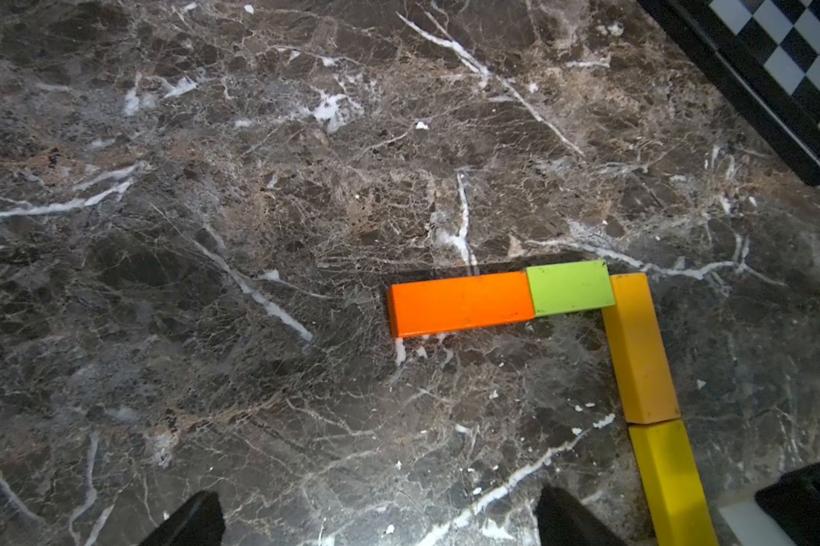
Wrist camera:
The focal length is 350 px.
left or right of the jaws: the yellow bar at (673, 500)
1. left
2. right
2
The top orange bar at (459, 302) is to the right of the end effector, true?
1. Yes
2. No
1
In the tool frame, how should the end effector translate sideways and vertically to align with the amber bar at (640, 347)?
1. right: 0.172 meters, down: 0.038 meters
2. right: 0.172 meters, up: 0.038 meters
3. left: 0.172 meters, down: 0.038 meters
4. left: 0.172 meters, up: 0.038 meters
1
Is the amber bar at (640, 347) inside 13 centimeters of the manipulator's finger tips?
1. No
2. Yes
1
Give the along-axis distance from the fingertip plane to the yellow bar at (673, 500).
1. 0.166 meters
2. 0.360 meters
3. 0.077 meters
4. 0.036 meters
3
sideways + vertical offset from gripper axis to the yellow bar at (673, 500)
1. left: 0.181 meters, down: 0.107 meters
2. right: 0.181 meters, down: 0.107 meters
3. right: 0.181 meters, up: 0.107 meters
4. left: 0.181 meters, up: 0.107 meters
2
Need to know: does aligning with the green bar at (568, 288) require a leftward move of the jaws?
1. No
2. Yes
1
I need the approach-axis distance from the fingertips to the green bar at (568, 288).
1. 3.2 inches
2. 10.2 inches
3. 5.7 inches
3
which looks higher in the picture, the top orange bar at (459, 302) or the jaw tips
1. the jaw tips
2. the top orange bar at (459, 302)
2
